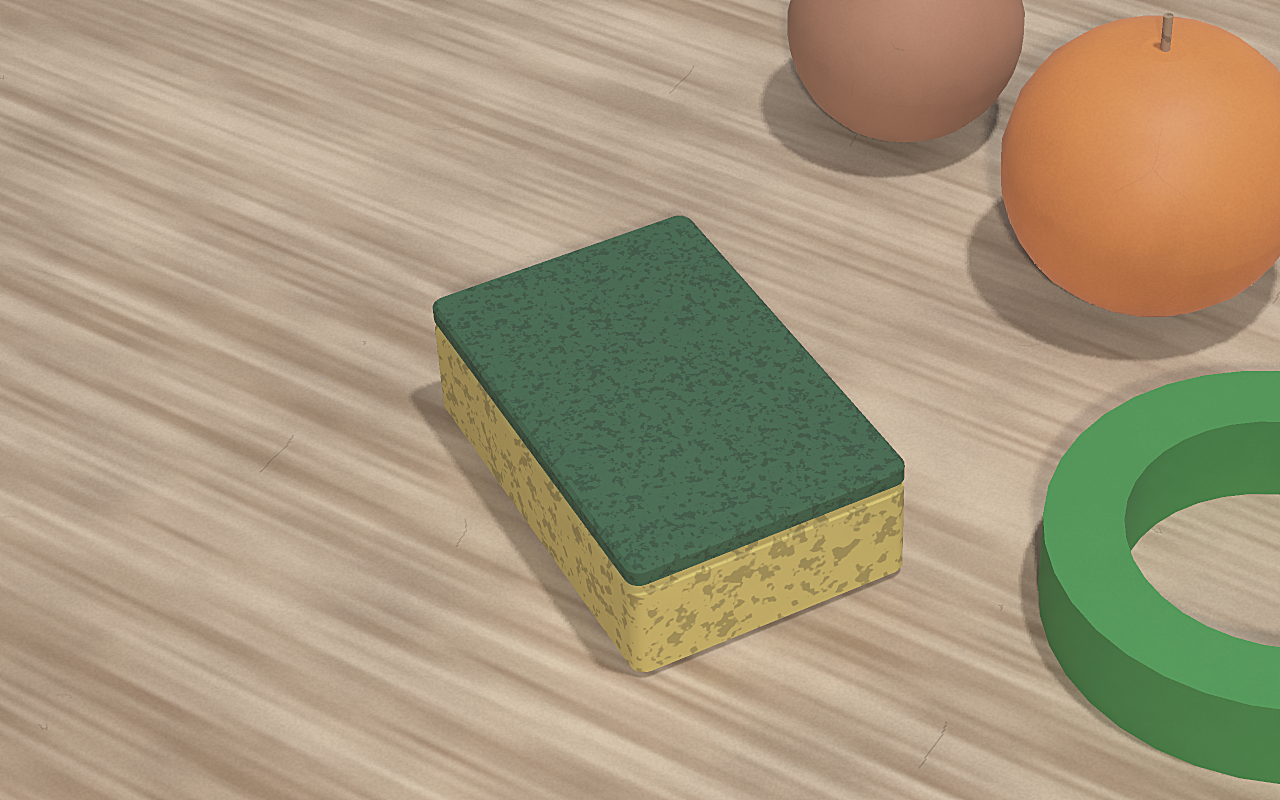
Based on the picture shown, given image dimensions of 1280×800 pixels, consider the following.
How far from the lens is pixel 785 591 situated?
2.240 ft

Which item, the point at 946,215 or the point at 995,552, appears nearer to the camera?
the point at 995,552

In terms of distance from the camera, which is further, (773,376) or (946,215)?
(946,215)

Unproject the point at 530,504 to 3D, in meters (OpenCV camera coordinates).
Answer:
(-0.027, 0.026, 0.708)

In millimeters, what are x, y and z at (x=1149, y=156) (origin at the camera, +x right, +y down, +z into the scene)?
(126, -60, 718)

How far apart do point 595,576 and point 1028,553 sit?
108mm

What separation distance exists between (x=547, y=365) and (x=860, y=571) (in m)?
0.092

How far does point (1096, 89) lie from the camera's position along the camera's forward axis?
0.728 m

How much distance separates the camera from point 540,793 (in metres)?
0.653

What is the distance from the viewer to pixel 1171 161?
2.354ft

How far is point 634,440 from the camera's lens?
687 millimetres

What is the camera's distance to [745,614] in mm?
681

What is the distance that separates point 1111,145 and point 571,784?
0.212 metres

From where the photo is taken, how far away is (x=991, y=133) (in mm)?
833

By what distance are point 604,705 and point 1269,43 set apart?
0.324 m

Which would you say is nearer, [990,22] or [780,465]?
[780,465]

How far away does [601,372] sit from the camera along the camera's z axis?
2.318 ft

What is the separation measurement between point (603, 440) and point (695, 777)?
3.36 inches

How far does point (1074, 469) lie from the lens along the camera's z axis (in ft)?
2.264

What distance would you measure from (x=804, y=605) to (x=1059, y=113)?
14.5cm

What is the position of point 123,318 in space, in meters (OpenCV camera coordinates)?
(-0.140, -0.022, 0.786)
